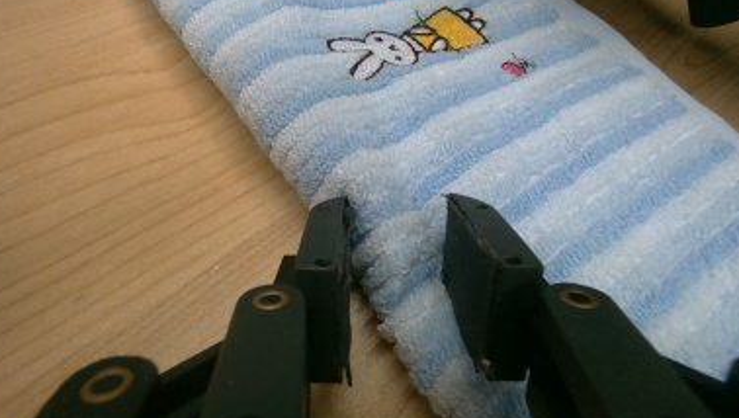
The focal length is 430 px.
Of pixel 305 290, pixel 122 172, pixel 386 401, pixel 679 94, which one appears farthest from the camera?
pixel 679 94

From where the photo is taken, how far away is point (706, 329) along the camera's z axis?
96mm

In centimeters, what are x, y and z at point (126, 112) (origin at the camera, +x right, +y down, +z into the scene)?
(-7.7, -3.1, 13.1)

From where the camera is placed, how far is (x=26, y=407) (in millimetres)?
87

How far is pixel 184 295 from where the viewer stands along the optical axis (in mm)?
103

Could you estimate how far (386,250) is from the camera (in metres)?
0.092

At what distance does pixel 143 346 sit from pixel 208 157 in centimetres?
5.6

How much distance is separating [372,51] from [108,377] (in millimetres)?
106

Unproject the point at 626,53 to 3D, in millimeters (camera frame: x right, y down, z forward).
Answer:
(92, -56, 154)

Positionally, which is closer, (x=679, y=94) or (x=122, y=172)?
(x=122, y=172)

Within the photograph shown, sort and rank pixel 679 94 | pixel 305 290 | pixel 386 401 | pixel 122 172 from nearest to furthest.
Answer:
pixel 305 290 < pixel 386 401 < pixel 122 172 < pixel 679 94

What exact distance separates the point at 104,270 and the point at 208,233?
27 mm

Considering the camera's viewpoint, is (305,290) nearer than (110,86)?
Yes

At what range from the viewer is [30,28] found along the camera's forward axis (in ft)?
0.475

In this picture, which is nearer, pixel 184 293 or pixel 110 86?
pixel 184 293

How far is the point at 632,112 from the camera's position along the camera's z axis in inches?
5.20

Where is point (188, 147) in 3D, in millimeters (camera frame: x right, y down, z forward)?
(-55, -19, 127)

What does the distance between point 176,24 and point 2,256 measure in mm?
80

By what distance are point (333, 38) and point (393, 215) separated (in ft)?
0.203

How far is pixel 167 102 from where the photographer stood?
135 millimetres

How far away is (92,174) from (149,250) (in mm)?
32

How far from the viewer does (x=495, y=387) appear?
0.083 metres

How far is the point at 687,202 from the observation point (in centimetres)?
11.2
